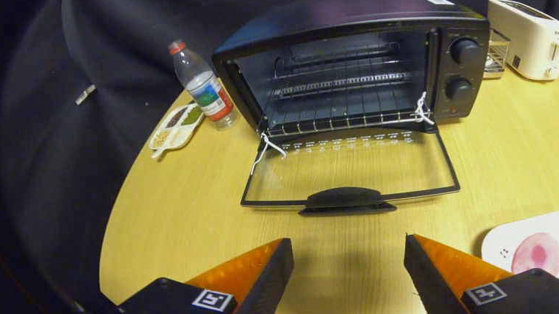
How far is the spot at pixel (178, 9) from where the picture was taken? 21.1 inches
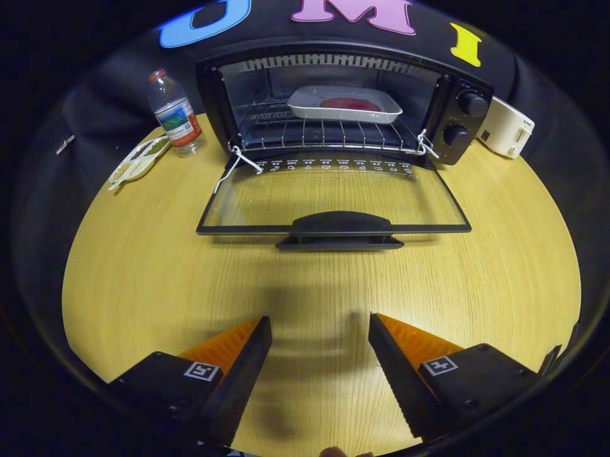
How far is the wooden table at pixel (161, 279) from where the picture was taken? 7.8 inches
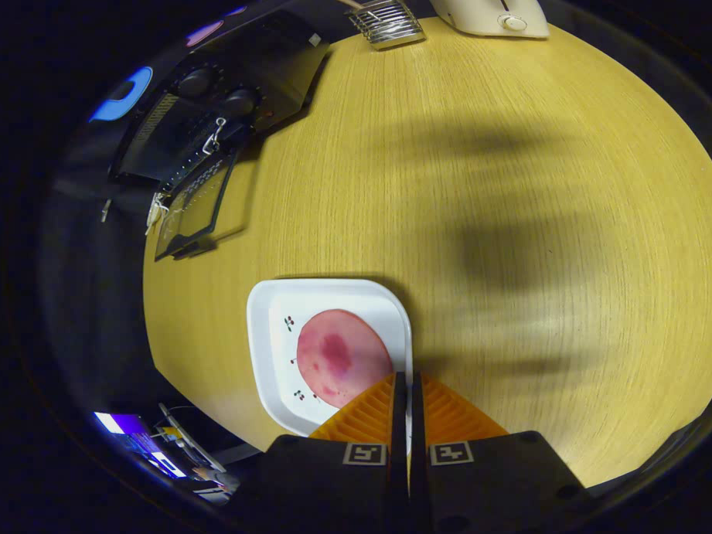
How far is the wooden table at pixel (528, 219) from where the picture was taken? 4.9 inches
